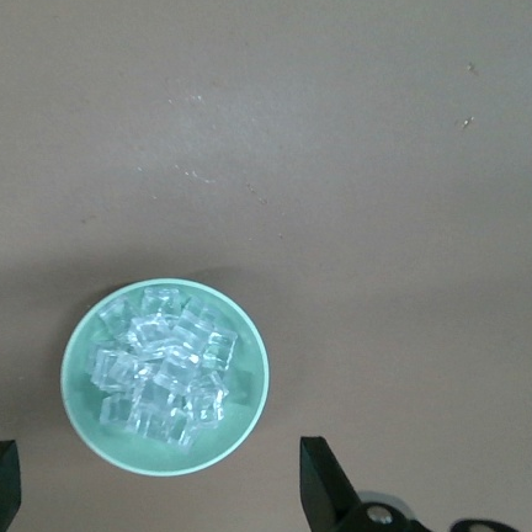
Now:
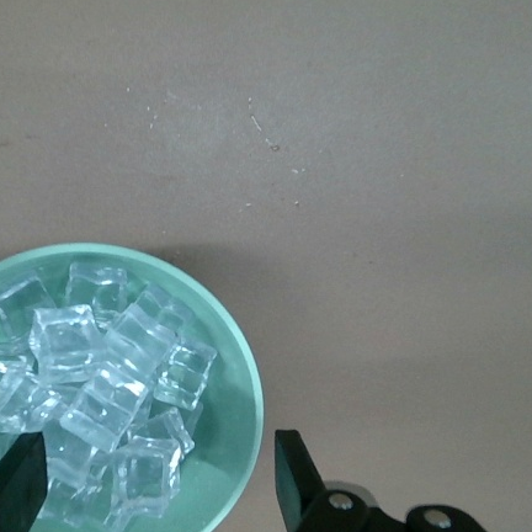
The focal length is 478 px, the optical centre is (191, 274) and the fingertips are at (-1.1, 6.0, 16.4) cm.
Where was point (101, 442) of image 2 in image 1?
[177, 391]
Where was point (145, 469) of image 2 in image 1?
[203, 404]
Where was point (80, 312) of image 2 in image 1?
[155, 317]
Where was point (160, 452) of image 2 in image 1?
[210, 395]
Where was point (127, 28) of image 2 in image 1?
[164, 138]
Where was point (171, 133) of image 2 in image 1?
[197, 199]
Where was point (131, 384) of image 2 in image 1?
[190, 357]
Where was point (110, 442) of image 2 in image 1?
[182, 390]
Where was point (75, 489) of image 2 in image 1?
[163, 420]
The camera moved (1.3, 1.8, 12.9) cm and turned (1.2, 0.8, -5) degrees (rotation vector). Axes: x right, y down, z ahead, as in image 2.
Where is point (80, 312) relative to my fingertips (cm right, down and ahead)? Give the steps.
Match in image 1: (155, 317)
Lens distortion: small
With the camera's turn undone = (155, 317) rotated by (-1.2, -0.8, 5) degrees = (144, 324)
Disparity in x = 144 - 80 = 64 px
Pixels from centre = 144 - 191 = -47 px
Depth = (focal length × move right - pixels from centre × move ahead) / disparity = (478 × 1.3 - (-47) × 12.9) / 64 = (621.4 - (-606.3)) / 64 = 1227.7 / 64 = 19.2 cm
Right of the camera = (x - centre x) × depth / focal length = (80 - 191) × 19.2 / 478 = -4.5 cm
Down from the camera = (y - centre y) × depth / focal length = (312 - 274) × 19.2 / 478 = 1.5 cm
From the fingertips = (right, down, depth) - fingertips = (-4.5, 1.5, 19.2) - (-1.1, 6.0, 16.4) = (-3.4, -4.5, 2.8) cm
Between the fingers? no
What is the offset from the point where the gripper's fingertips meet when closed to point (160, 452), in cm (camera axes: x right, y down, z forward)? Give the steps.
Match in image 1: (210, 395)
Lens distortion: small
With the camera's turn undone = (210, 395) rotated by (-1.2, -0.8, 5) degrees = (192, 407)
Disparity in y = 407 - 452 = -45 px
Pixels from centre = 407 - 274 = 133 px
Depth = (focal length × move down - pixels from centre × move ahead) / disparity = (478 × 1.8 - 133 × 12.9) / (-45) = (860.4 - 1715.7) / (-45) = -855.3 / (-45) = 19.0 cm
Right of the camera = (x - centre x) × depth / focal length = (160 - 191) × 19.0 / 478 = -1.2 cm
Down from the camera = (y - centre y) × depth / focal length = (452 - 274) × 19.0 / 478 = 7.1 cm
From the fingertips = (right, down, depth) - fingertips = (-1.2, 7.1, 19.0) - (-1.1, 6.0, 16.4) = (-0.1, 1.1, 2.6) cm
Between the fingers? no
